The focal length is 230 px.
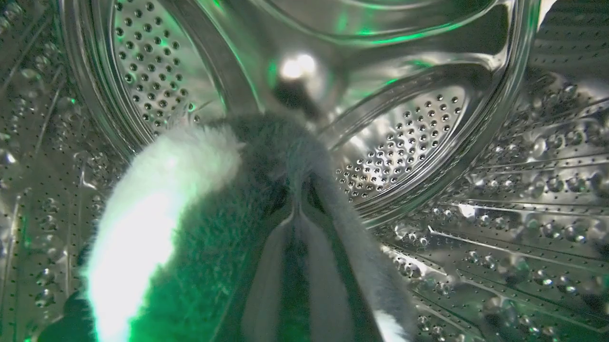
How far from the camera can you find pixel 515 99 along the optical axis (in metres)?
0.261

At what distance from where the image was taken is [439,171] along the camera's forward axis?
34.2 cm

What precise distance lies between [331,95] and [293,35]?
82 millimetres

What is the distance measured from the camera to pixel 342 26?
0.832ft

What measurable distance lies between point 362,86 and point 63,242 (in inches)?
13.99

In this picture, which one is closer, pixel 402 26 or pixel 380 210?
pixel 402 26

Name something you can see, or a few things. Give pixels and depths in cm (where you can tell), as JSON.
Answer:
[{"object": "plush", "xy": [190, 213]}, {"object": "drum", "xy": [405, 143], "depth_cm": 34.5}]

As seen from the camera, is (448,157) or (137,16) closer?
(137,16)

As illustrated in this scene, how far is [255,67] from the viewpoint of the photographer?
0.924 feet

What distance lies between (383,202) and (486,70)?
0.730 feet

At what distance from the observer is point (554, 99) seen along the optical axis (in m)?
0.220

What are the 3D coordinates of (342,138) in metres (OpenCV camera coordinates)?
(0.062, -0.037, 0.334)

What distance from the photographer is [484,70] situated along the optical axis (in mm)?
277

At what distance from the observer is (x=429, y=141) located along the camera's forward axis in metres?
0.340

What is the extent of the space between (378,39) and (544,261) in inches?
10.67

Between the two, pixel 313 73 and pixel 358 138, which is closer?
pixel 313 73

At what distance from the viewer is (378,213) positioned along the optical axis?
1.211 feet

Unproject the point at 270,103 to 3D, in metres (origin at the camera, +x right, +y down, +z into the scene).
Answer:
(-0.037, -0.080, 0.304)
